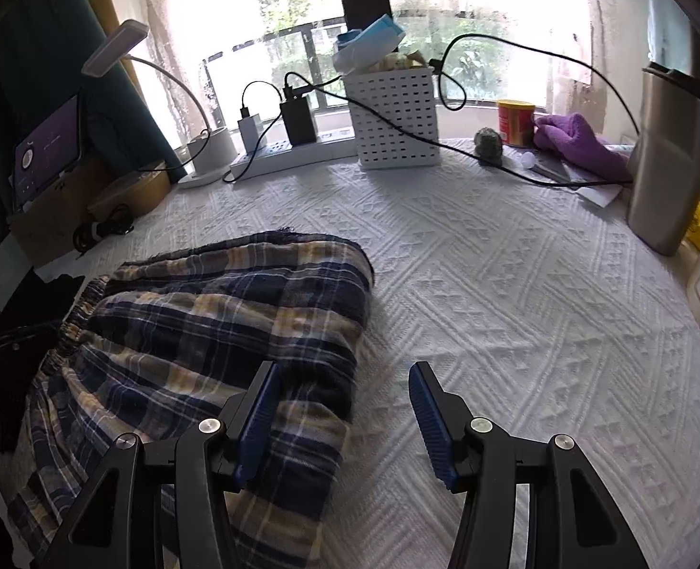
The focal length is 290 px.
What depth does the camera see the spot at pixel [286, 67] at?
It's roughly 1.464 m from the lens.
the depth at the spot at pixel [550, 429]?
0.101 m, roughly.
i need the depth for the spot at pixel [324, 45]
I'd estimate 1.357 m.
does the spot at pixel [100, 376] sit closer to the lens than the spot at pixel [399, 509] does
nope
